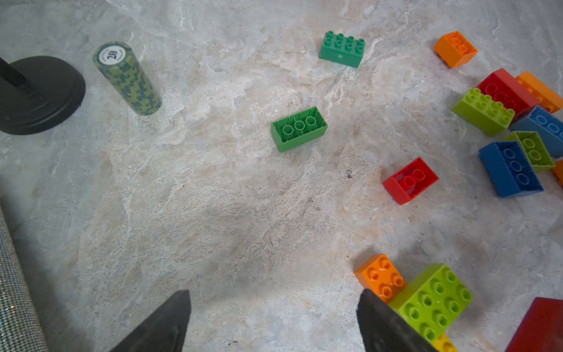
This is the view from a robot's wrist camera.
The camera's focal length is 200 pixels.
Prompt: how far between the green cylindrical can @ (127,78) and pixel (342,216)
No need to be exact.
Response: Approximately 28 cm

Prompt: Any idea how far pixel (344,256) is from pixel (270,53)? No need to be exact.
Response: Approximately 29 cm

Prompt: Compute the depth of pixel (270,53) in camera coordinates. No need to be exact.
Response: Approximately 31 cm

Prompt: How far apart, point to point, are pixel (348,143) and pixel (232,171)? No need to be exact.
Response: Approximately 15 cm

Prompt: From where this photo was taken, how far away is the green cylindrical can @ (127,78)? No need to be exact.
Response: Approximately 21 cm

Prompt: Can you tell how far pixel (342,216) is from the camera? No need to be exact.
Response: Approximately 22 cm

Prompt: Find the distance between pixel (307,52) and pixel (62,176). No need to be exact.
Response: Approximately 36 cm

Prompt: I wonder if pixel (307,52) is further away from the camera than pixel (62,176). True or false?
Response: True

